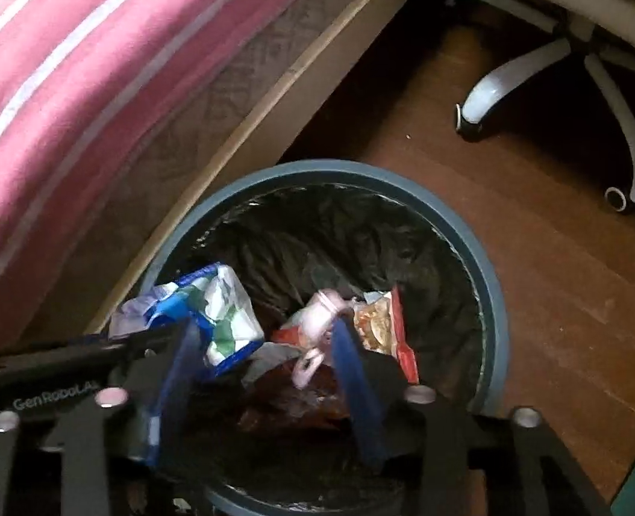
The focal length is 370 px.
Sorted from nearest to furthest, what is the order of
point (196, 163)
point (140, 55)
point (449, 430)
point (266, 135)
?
point (449, 430)
point (140, 55)
point (196, 163)
point (266, 135)

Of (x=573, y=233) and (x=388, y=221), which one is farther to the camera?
(x=573, y=233)

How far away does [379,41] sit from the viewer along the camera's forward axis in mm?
696

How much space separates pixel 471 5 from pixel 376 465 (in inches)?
38.42

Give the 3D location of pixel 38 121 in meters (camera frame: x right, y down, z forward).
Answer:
(-0.184, -0.090, 0.184)

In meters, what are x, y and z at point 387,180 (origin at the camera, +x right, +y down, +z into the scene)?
(0.052, -0.055, 0.264)

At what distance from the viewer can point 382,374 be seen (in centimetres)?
9.2

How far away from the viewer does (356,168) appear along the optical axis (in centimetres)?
26.9

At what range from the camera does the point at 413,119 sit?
2.047ft

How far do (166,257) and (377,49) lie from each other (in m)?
0.656

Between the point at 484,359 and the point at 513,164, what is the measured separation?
472 mm

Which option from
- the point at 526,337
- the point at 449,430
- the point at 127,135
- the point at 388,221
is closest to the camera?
the point at 449,430

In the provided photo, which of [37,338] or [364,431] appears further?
[37,338]

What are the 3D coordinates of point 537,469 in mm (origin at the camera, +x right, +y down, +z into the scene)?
(46, 43, 56)

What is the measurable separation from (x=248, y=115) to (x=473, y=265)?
26.6cm

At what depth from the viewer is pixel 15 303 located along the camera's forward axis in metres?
0.218

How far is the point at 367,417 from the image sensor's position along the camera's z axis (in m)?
0.080

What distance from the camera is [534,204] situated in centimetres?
54.7

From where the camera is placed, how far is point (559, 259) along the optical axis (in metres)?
0.516

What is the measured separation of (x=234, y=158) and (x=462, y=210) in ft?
1.244

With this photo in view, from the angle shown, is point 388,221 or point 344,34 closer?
point 388,221

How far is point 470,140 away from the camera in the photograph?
1.953 feet

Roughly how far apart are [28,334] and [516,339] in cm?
60.8
